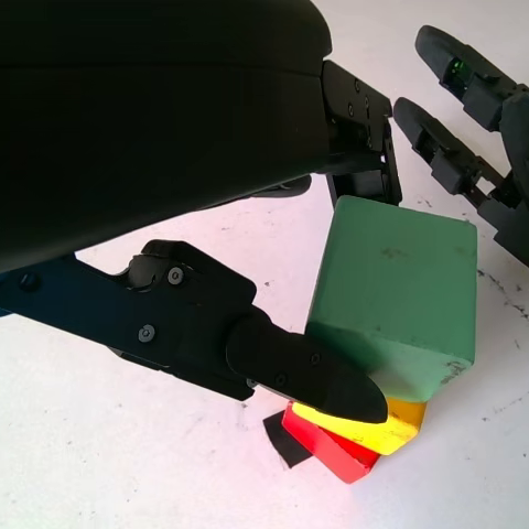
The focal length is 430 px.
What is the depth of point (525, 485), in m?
0.23
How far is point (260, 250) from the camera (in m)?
0.29
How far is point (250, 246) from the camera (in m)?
0.29
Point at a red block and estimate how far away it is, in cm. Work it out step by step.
Pixel: (344, 457)
Edges: (282, 421), (368, 472)
Apparent size = √((368 − 282)² + (472 − 421)²) = 100 px
Physical size ≈ 5.4 cm
Depth = focal length × physical size / apparent size = 430 × 5.4 / 100 = 23.2 cm
